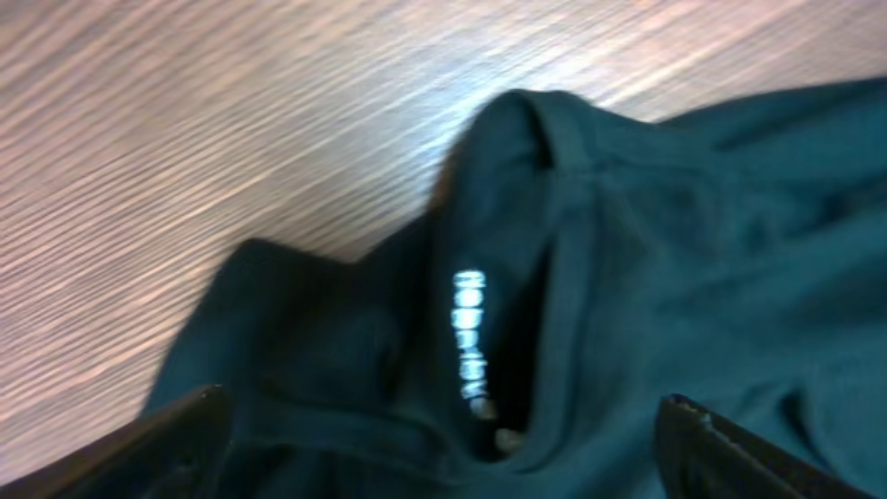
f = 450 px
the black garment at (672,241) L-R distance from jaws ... Right 100 mm.
